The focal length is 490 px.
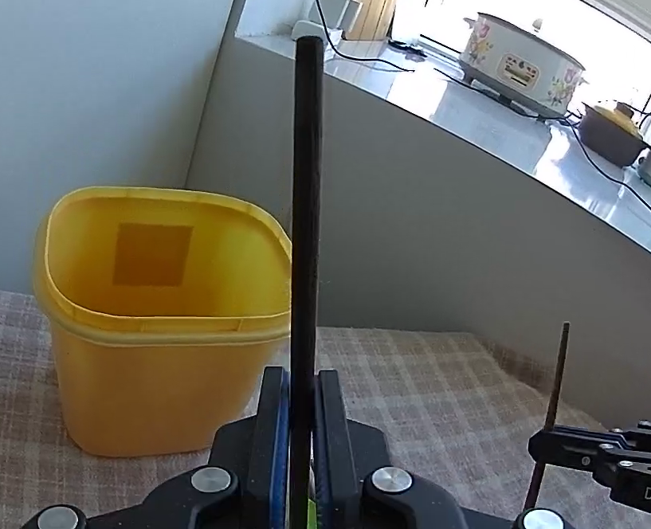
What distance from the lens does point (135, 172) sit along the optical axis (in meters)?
0.503

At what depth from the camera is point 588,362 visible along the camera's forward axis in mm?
520

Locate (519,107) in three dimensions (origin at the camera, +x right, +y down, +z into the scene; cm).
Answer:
(38.1, -30.4, 87.6)

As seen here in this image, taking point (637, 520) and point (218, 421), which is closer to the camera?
point (218, 421)

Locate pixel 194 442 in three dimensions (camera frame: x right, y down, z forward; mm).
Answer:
(-83, 115, 294)

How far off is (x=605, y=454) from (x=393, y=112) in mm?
388

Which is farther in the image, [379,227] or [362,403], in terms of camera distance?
[379,227]

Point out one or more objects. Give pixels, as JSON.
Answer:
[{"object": "appliance-laden sill", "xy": [495, 115]}]

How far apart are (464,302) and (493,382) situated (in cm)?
10.6

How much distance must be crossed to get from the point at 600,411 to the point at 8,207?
68.4cm

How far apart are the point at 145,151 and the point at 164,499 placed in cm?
48.9

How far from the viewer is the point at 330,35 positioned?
23.73 inches

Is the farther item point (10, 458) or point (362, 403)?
point (362, 403)

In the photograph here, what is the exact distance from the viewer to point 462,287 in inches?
21.38

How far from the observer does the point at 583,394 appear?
53.9 cm

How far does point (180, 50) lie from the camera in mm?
457

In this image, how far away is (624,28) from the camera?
0.937 m

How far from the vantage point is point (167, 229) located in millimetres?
300
